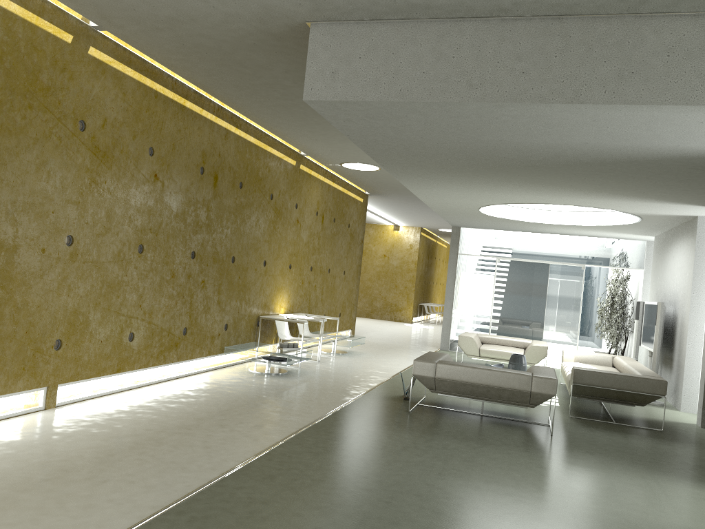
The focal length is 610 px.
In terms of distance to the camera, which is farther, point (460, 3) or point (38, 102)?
point (38, 102)

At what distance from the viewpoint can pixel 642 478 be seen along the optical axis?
494 centimetres

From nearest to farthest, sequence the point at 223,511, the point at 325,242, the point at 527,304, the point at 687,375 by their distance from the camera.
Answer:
the point at 223,511 < the point at 687,375 < the point at 325,242 < the point at 527,304

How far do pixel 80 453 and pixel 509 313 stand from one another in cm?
1014

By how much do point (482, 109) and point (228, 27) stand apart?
7.12ft

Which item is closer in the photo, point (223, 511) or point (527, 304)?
point (223, 511)

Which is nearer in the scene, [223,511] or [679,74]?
[223,511]

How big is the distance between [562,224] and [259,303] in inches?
224

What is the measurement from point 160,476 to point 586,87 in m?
3.79

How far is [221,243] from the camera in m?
7.79

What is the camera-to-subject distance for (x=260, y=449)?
468 cm

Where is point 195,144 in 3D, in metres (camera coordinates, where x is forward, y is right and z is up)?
(7.00, -1.80, 1.38)

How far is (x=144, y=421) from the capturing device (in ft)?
16.8

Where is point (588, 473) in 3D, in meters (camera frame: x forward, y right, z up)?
(4.92, 1.90, -1.68)

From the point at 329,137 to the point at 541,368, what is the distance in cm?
420

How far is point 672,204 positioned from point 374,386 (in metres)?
4.44

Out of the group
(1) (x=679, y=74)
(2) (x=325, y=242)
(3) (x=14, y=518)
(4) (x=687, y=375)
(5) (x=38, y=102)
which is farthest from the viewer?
(2) (x=325, y=242)

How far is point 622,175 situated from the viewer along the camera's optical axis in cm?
630

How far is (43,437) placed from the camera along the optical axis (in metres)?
4.44

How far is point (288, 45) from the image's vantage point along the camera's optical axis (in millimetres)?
5220

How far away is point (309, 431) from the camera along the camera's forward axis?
5350mm

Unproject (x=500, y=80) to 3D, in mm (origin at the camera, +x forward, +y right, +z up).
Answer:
(4278, 1039, 1286)

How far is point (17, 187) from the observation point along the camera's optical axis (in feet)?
15.4
